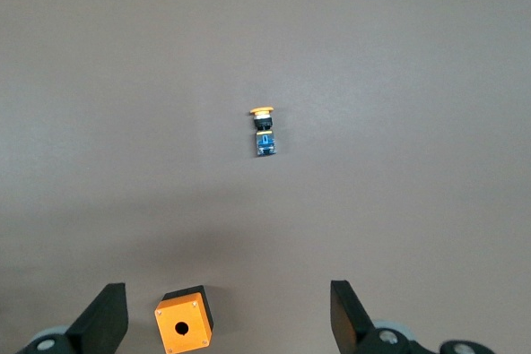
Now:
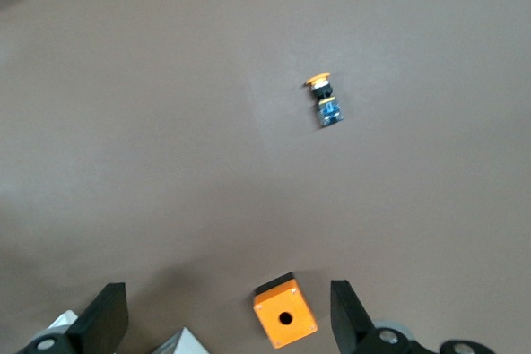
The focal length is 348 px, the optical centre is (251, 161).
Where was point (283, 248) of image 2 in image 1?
[199, 261]
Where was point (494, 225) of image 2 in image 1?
[397, 280]
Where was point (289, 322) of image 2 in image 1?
[184, 332]
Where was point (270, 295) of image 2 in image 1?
[172, 303]
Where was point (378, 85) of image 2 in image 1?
[317, 128]
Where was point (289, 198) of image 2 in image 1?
[213, 215]
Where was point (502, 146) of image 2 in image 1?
[418, 209]
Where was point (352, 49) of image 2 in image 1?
[300, 90]
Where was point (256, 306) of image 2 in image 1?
[156, 311]
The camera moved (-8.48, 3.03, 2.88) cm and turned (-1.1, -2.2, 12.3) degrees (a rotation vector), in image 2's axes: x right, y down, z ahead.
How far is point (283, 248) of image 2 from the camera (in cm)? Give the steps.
Same point in image 1: (199, 261)
Lens distortion: small
Corrected for the turn = (199, 261) rotated by (1.1, 2.2, -12.3) degrees = (234, 261)
Shift in x = 234 - 283 = -49 px
Pixels from centre = 234 - 251 = -17 px
Depth = (focal length × move right - pixels from centre × move ahead) / shift = (348 × (-8.48) - (-17) × 2.88) / (-49) = (-2951.04 - (-48.96)) / (-49) = -2902.08 / (-49) = 59.2 cm
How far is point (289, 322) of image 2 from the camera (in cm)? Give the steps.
Same point in image 1: (184, 332)
Lens distortion: small
Corrected for the turn = (184, 332) rotated by (1.1, 2.2, -12.3) degrees = (235, 332)
Shift in x = 235 - 289 = -54 px
Pixels from centre = 235 - 251 = -16 px
Depth = (focal length × move right - pixels from centre × move ahead) / shift = (348 × (-8.48) - (-16) × 2.88) / (-54) = (-2951.04 - (-46.08)) / (-54) = -2904.96 / (-54) = 53.8 cm
